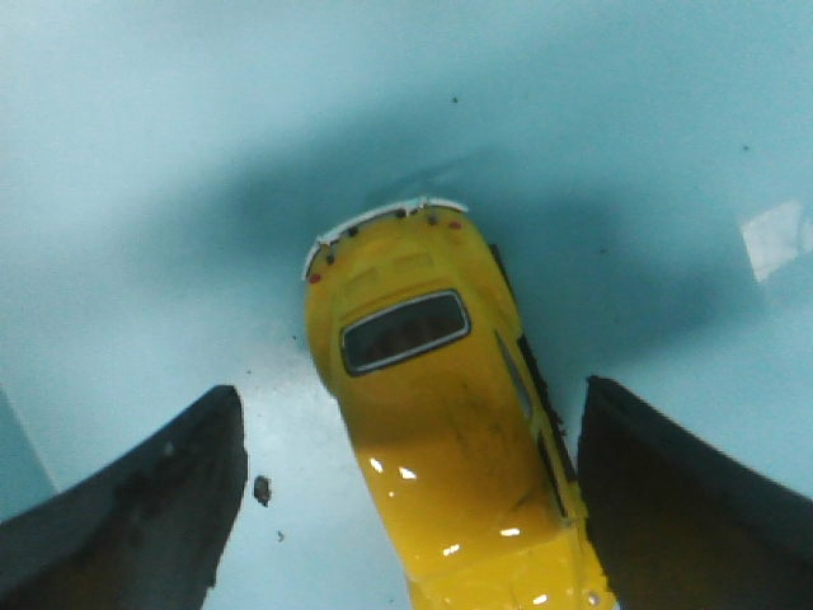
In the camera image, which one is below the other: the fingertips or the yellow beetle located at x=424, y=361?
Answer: the fingertips
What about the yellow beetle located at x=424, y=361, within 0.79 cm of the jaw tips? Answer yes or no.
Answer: no
